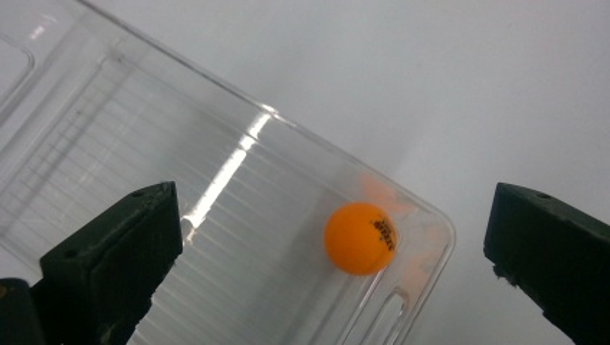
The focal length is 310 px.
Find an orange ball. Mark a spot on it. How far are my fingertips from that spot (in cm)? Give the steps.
Where the fingertips would meet: pixel (331, 193), depth ≈ 11.4 cm
Orange ball: pixel (361, 230), depth ≈ 16.8 cm
Ahead = object depth - fingertip depth = 16.8 - 11.4 = 5.4 cm
Right of the fingertips ≈ 2.1 cm
Down from the fingertips ≈ 2.4 cm
Distance = √(ahead² + right² + down²) = √(5.4² + 2.1² + 2.4²) = 6.3 cm
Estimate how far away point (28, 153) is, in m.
0.232
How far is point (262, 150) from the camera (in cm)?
21.8
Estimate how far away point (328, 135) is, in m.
0.219
